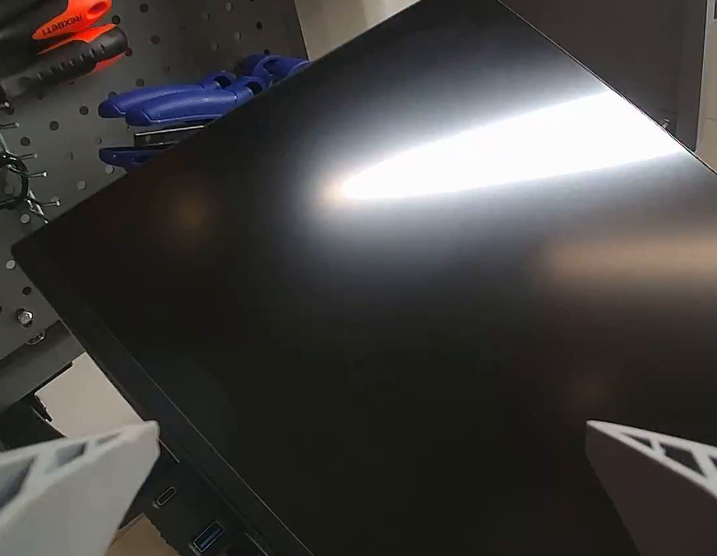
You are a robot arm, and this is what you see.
1. How much distance lies between the monitor at (451, 340) and the spot at pixel (403, 223), point to point? Reply in plain English.
Taking depth into account, the monitor at (451, 340) and the spot at pixel (403, 223) are 6.9 cm apart.
2. Determine whether the spot at pixel (278, 251) is positioned farther from the camera than the spot at pixel (307, 539). Reply YES or NO.
YES
3. Looking at this photo, what's the depth of the monitor at (451, 340)? Reply in plain English.
The monitor at (451, 340) lies at roughly 31.2 cm from the camera.
4. Tell me whether the spot at pixel (479, 16) is closer to the camera than the spot at pixel (335, 475). Reply YES or NO.
NO
5. What's the camera depth reading for the spot at pixel (403, 223)? Reply in plain English.
Measured from the camera, the spot at pixel (403, 223) is 33.9 cm away.
